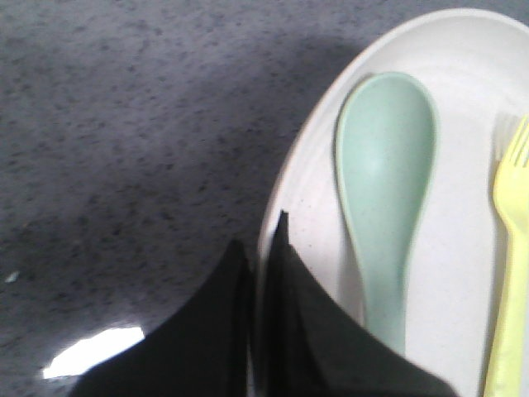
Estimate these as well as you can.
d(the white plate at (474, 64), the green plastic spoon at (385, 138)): 5.8 cm
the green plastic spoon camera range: 17.8 cm
